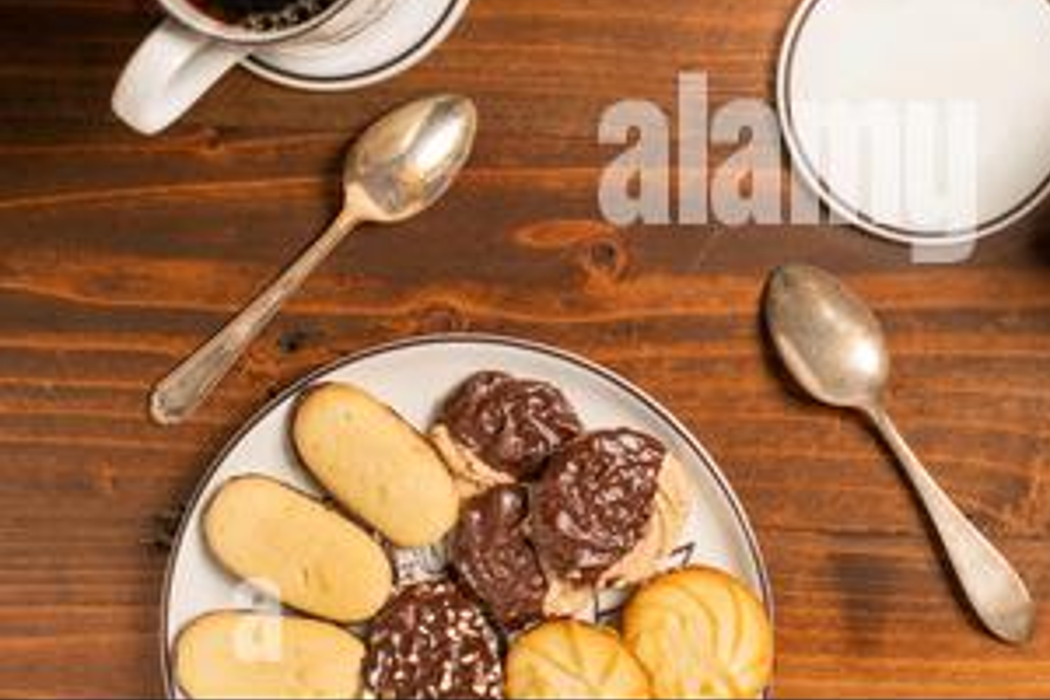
the plate of cookies near (x=467, y=540) vs the second metal teaspoon near (x=859, y=383) (larger) ... The plate of cookies
